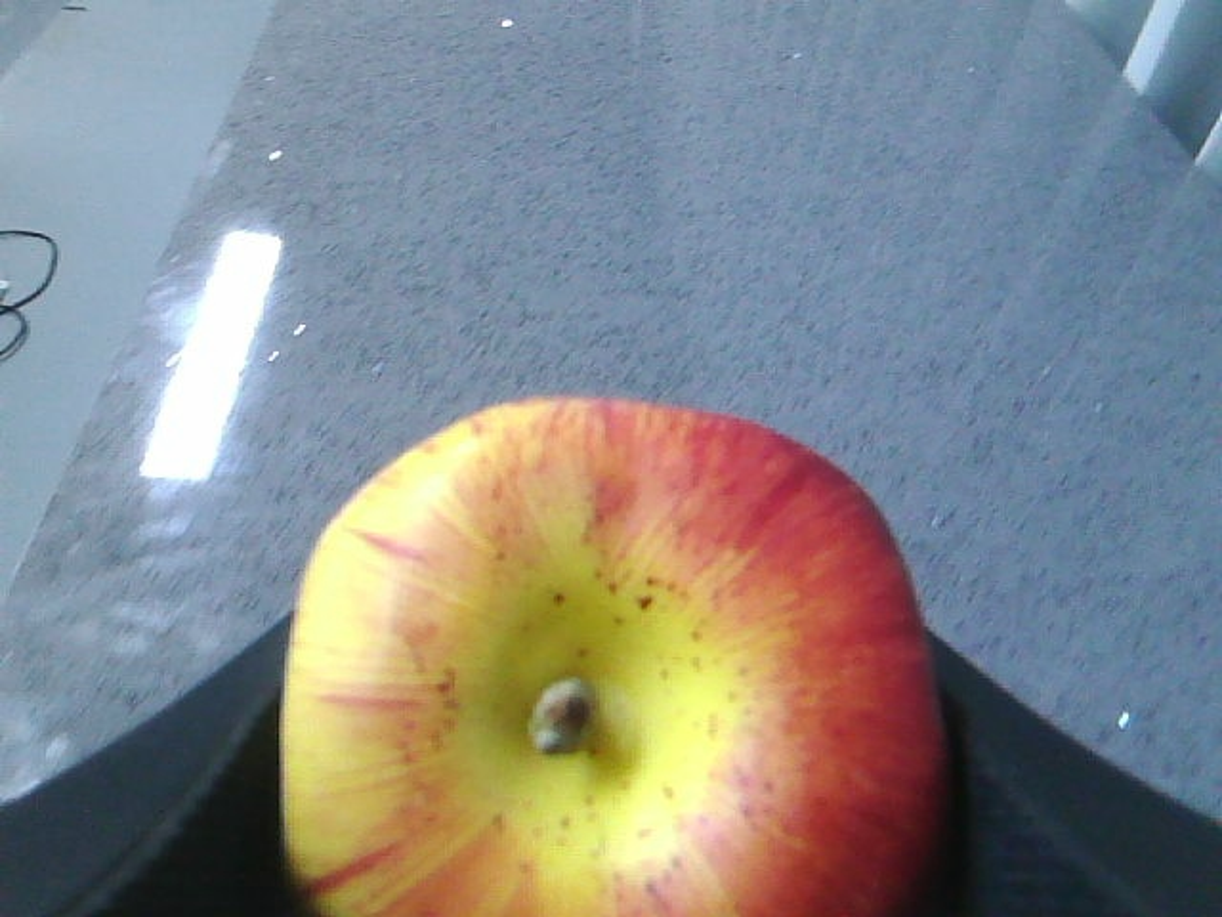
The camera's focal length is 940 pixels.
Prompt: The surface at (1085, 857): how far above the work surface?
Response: It's 0.267 m up.

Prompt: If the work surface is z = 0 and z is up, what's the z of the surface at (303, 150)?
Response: Its height is 0.000 m.

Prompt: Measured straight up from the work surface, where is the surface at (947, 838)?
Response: Its height is 0.251 m.

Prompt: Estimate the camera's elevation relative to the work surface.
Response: The camera is at 0.334 m.

